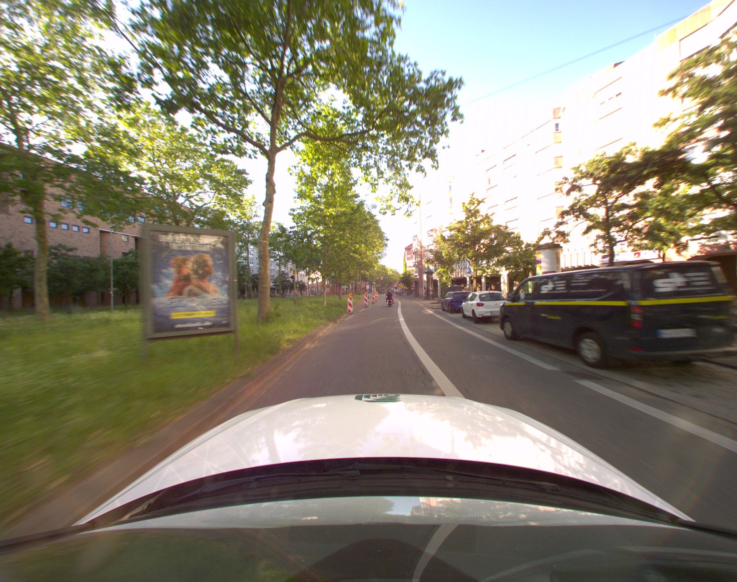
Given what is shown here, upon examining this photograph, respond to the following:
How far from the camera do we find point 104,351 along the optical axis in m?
6.03

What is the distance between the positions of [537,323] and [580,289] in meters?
1.56

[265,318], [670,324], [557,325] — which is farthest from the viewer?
[265,318]

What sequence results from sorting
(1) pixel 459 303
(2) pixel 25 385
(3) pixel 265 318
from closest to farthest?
(2) pixel 25 385
(3) pixel 265 318
(1) pixel 459 303

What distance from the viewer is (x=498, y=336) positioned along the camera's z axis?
9.19 metres

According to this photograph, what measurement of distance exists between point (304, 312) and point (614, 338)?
1051 centimetres

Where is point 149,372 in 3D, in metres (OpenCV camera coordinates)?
(-2.99, 1.10, 3.69)

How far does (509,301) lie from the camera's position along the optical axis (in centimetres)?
838

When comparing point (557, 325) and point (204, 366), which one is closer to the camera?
point (204, 366)

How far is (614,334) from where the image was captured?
4.85m

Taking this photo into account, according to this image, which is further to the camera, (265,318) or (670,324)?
(265,318)

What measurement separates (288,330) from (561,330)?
7042mm

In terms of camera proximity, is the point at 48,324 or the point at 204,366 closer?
the point at 204,366

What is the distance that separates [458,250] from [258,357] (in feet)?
67.0

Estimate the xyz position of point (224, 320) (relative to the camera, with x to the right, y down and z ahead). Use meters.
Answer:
(-2.84, 0.58, 5.26)

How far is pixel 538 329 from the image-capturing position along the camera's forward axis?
6.96 meters

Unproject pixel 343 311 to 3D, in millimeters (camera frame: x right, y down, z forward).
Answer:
(-1899, 1426, 17671)

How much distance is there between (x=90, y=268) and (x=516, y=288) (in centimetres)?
3438

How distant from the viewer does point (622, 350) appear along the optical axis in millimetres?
4744

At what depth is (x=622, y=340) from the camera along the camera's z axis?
4715 mm

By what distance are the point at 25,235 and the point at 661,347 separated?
59.1 m

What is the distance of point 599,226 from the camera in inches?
605

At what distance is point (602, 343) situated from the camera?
5112 mm
